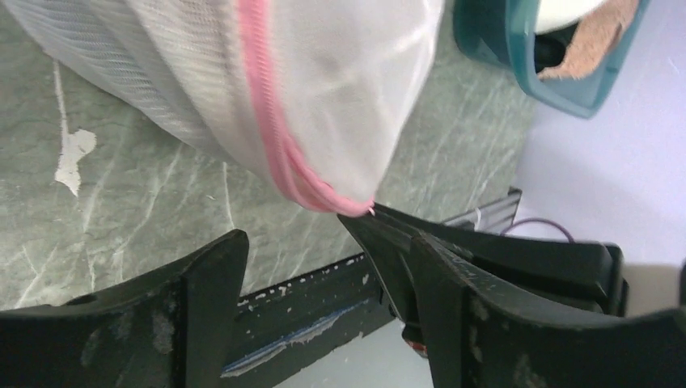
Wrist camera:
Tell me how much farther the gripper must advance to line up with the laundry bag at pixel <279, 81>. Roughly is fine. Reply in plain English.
Only counting the approach direction, the laundry bag at pixel <279, 81> is forward of the fingertip plane by 1 centimeter.
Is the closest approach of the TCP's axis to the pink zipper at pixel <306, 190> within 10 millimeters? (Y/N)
N
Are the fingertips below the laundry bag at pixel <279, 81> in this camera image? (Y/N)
Y.
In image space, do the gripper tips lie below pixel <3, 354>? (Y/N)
N.
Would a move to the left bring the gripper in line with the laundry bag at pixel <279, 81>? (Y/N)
Y
